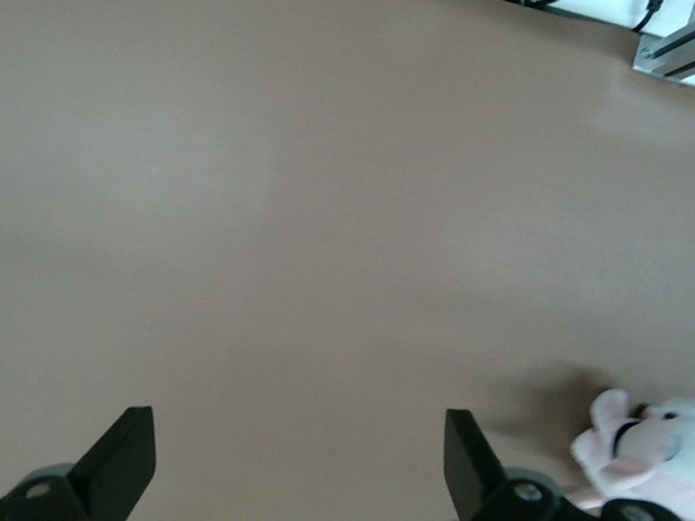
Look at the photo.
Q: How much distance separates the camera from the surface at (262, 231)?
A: 57.3 cm
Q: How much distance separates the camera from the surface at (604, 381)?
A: 60.0 cm
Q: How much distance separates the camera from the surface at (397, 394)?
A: 59.3 cm
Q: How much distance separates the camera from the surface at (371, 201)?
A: 57.4 cm
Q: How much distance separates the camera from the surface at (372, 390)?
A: 59.2 cm
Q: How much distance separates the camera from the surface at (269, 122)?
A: 56.4 cm
